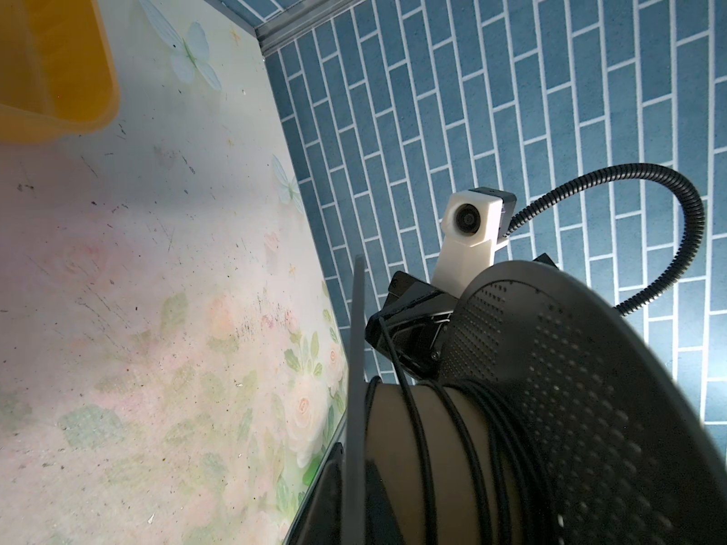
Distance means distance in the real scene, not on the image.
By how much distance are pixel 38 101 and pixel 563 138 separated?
0.686m

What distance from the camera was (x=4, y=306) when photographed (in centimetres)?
19.4

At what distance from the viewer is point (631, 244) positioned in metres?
0.572

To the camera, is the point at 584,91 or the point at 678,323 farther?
the point at 678,323

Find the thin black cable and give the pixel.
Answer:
(473, 451)

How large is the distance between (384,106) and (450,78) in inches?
4.92

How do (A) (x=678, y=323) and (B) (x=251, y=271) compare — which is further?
(A) (x=678, y=323)

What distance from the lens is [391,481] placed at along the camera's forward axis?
0.326ft

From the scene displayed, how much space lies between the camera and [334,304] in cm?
75.9

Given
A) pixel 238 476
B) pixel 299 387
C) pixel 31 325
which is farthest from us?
pixel 299 387

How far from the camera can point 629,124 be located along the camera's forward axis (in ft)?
1.768

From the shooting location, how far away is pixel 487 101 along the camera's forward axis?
1.911ft

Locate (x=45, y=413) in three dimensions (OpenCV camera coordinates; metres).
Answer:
(-0.228, 0.094, 0.200)

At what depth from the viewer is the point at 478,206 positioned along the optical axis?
8.61 inches

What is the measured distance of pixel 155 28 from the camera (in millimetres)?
370

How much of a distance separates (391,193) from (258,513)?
565mm

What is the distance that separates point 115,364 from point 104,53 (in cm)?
23.0

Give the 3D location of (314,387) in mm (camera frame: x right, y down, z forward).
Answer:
(-93, 200, 546)
